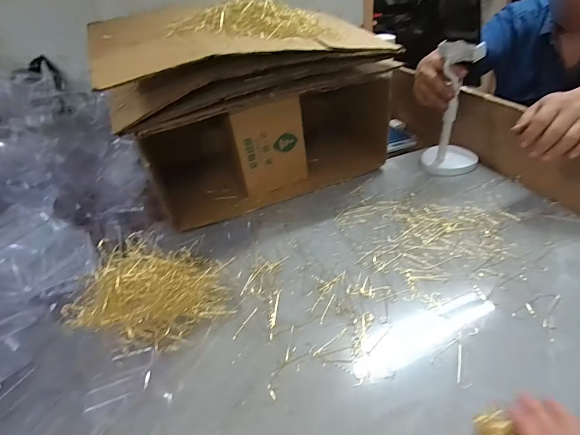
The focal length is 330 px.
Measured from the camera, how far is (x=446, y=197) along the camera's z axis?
686 mm

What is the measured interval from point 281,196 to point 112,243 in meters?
0.359

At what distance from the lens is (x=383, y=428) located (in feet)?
1.185

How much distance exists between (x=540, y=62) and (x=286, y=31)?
2.760ft

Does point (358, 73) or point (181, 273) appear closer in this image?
point (181, 273)

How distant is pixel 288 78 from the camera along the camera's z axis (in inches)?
23.21

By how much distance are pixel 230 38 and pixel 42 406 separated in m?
0.577

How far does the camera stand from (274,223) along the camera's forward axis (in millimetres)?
661

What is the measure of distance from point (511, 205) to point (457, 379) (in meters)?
0.402

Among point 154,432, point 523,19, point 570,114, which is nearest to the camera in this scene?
point 154,432

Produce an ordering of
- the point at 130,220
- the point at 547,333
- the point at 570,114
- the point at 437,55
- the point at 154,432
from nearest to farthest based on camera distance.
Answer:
the point at 154,432 < the point at 547,333 < the point at 570,114 < the point at 437,55 < the point at 130,220

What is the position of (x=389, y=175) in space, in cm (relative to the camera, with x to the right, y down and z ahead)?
(23.6, -9.9, 78.6)

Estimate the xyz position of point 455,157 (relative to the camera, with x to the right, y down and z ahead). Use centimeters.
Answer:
(38.7, -14.0, 77.3)

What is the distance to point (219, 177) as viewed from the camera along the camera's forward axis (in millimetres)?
832

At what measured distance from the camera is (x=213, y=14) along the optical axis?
601 millimetres

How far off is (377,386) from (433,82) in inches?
23.51

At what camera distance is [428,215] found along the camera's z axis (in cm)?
63.7

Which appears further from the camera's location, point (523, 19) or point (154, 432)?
point (523, 19)

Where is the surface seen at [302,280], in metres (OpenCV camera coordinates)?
(0.020, 0.101, 0.536)

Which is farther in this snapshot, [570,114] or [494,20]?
[494,20]

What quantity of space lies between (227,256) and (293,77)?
1.100 feet

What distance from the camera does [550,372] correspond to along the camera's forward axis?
39.4cm

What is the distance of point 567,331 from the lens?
429mm
